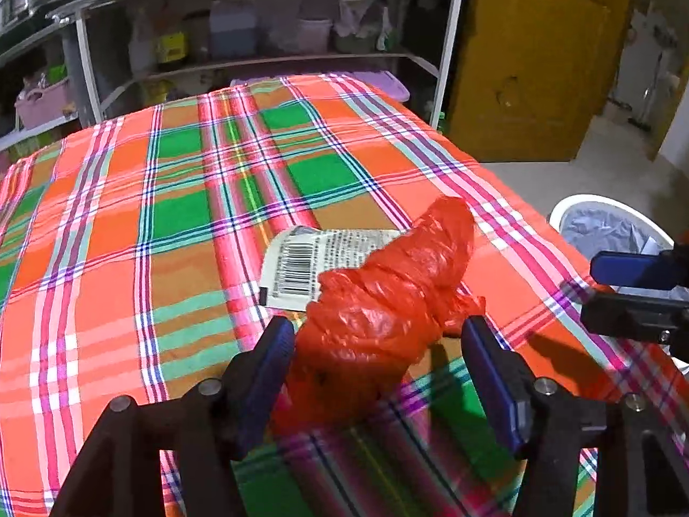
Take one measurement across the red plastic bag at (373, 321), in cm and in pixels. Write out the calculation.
Physical size ≈ 4.4 cm
Opposite edges: (332, 270), (409, 365)
Size in pixels = √((409 − 332)² + (365 − 270)²) = 122 px
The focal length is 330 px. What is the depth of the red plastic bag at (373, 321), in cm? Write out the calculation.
Distance from the camera = focal length × physical size / size in pixels = 330 × 4.4 / 122 = 11.9 cm
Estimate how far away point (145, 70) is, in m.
0.784
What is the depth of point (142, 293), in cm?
14.4
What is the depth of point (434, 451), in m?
0.113
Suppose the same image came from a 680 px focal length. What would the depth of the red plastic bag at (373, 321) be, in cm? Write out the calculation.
Distance from the camera = focal length × physical size / size in pixels = 680 × 4.4 / 122 = 24.5 cm
